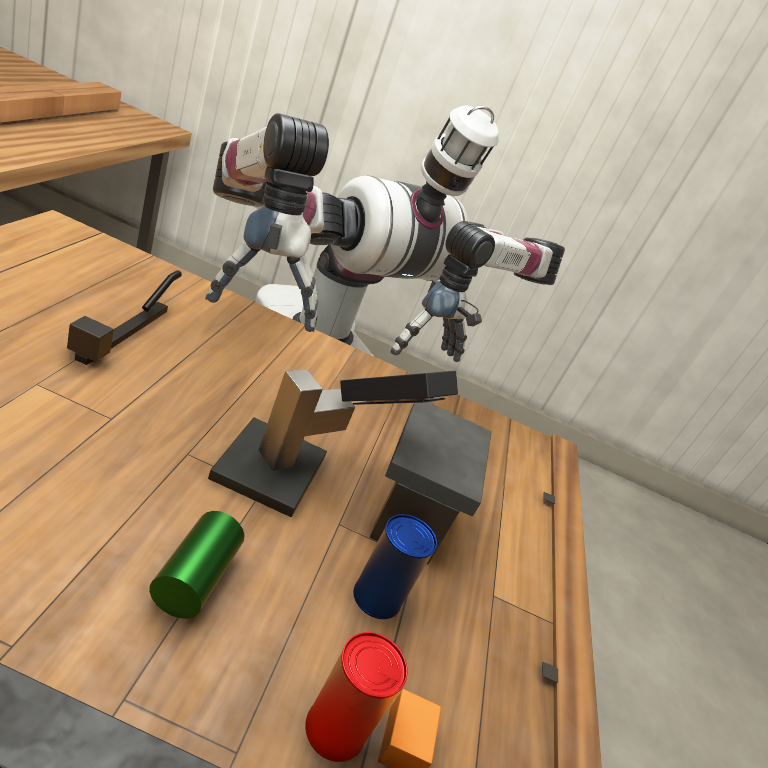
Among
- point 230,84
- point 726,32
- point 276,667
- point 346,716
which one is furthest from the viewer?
point 230,84

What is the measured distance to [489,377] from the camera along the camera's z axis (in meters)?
2.980

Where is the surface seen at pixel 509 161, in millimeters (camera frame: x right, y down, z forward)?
(506, -897, 2531)

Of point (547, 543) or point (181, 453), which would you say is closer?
point (181, 453)

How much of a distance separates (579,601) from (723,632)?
173.7 cm

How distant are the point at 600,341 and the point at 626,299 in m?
0.215

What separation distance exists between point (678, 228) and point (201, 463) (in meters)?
2.240

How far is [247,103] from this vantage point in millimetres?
2662

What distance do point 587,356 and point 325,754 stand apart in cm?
241.9

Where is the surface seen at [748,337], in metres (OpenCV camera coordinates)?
(1.527, -0.195, 2.629)

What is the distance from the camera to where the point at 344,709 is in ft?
2.080

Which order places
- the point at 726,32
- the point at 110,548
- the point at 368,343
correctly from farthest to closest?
the point at 368,343 → the point at 726,32 → the point at 110,548

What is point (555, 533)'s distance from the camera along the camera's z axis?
1.131m

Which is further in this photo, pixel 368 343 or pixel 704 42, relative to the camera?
pixel 368 343

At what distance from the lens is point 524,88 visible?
94.59 inches

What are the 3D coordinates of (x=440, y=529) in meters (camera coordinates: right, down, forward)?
(0.084, 0.215, 0.928)

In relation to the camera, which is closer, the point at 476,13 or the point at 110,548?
the point at 110,548

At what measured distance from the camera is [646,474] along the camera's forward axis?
2.978 meters

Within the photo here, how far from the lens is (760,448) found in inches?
111.59

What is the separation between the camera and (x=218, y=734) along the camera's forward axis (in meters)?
0.657

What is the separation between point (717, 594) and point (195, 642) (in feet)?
7.992

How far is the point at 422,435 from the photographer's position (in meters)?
0.976

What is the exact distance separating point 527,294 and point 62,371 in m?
2.117
